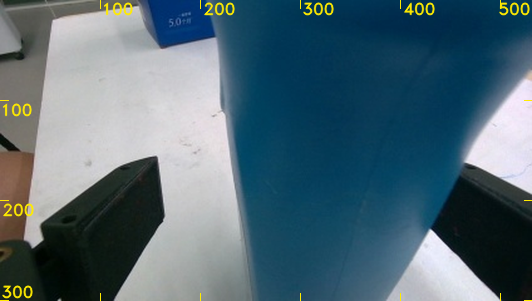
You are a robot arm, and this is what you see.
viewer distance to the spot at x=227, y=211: 0.191 metres
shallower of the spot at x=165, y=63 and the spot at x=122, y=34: the spot at x=165, y=63
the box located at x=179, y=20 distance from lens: 0.378 metres
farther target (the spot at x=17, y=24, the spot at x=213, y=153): the spot at x=17, y=24
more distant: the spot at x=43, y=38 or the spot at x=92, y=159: the spot at x=43, y=38
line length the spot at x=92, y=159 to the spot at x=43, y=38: 2.609 metres
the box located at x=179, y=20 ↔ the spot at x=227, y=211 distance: 0.307 metres
